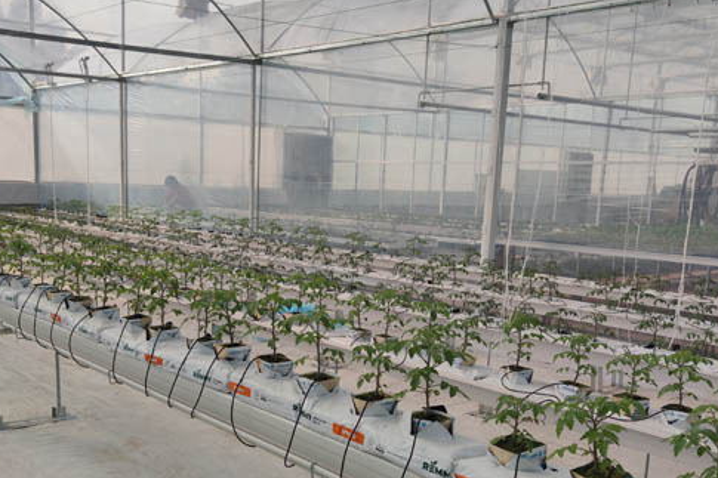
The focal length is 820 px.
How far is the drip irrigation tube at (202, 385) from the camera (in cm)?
305.7
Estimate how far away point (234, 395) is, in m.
2.702
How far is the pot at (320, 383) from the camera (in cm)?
267.2
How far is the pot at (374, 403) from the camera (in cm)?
246.4
